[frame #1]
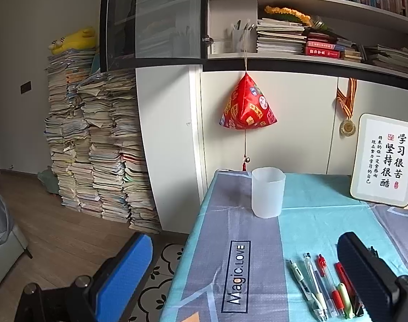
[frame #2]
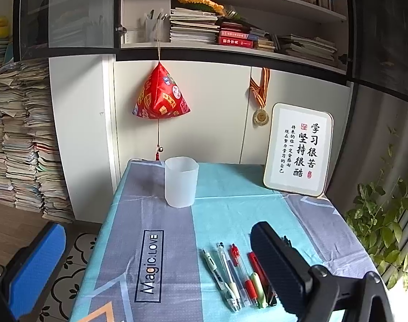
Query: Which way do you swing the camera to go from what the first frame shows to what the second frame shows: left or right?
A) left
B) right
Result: B
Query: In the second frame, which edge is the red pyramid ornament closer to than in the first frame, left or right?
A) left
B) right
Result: A
